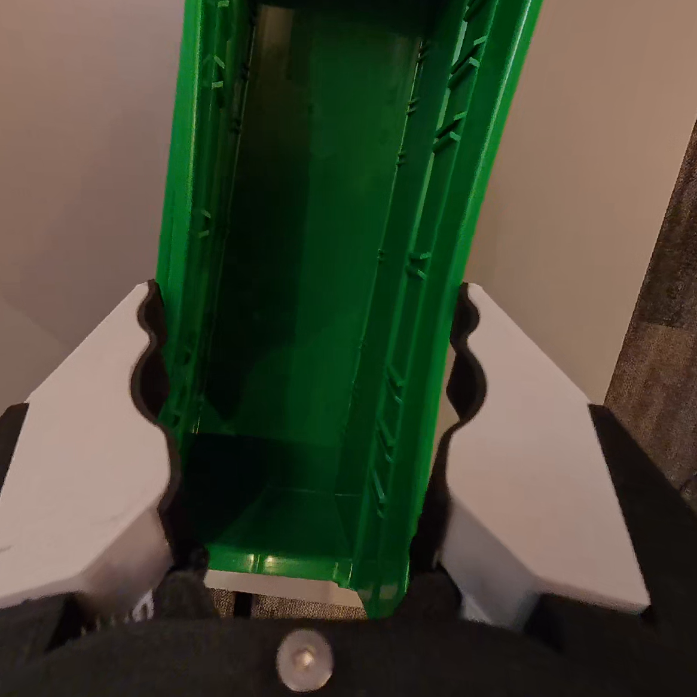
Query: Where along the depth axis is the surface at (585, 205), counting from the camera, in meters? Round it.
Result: Estimated at 0.33 m.
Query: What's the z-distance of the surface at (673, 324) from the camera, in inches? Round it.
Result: The depth is 53 in.
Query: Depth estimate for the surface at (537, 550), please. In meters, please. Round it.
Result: I'd estimate 0.07 m.
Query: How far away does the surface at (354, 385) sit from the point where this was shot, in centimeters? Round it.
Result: It's roughly 25 cm from the lens.
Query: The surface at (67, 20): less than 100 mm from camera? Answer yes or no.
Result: No
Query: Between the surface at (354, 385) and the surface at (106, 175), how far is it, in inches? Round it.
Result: Best guess: 8 in.
